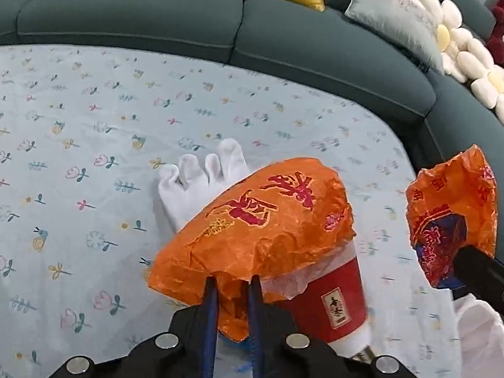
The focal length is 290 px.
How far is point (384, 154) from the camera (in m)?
0.370
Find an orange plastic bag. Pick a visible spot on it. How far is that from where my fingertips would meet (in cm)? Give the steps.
Where the fingertips would meet: at (231, 285), depth ≈ 13.1 cm
Orange plastic bag: at (282, 218), depth ≈ 13.5 cm
Ahead = object depth - fingertip depth = 13.5 - 13.1 = 0.4 cm
Right of the fingertips ≈ 2.4 cm
Down from the fingertips ≈ -3.0 cm
Distance = √(ahead² + right² + down²) = √(0.4² + 2.4² + (-3.0)²) = 3.9 cm
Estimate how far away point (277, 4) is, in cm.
76.5
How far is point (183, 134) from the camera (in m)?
0.300
